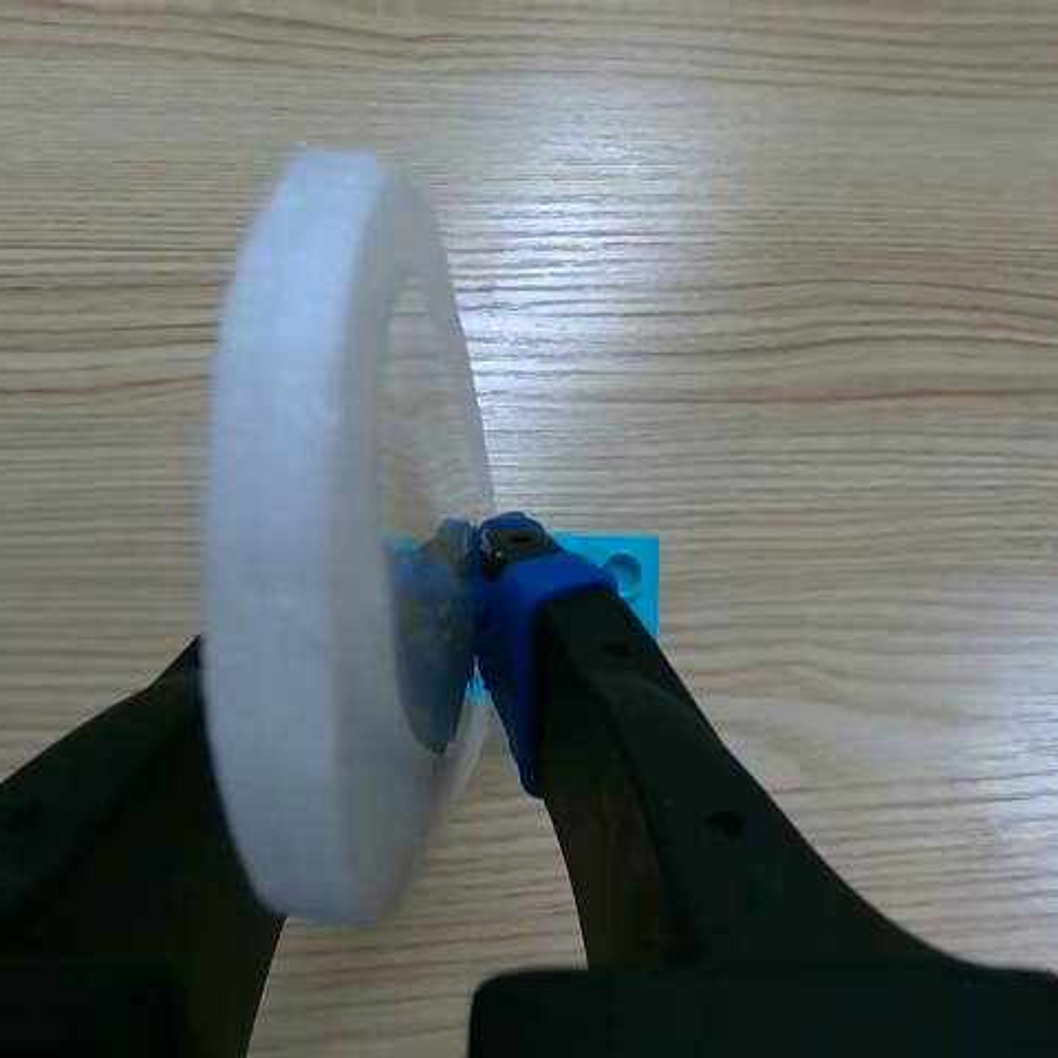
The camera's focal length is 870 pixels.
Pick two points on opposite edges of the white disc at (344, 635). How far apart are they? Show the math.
True span ≈ 6.6 cm
Endpoints: (338, 920), (355, 155)
Span in the image = √((355 − 338)² + (920 − 155)²) = 765 px
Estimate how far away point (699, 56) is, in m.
0.241
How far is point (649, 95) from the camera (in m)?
0.236
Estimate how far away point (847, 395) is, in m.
0.226
